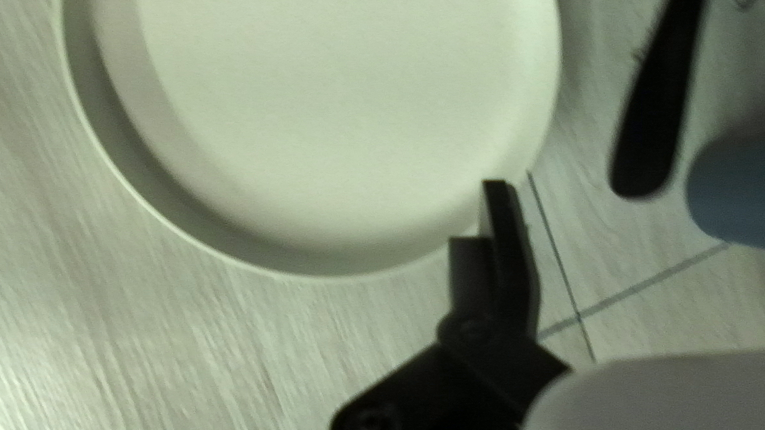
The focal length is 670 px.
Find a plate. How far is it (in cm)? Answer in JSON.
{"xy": [310, 18], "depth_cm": 35.3}
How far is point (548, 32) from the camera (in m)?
0.37
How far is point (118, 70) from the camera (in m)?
0.32
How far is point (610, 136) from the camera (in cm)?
41.1
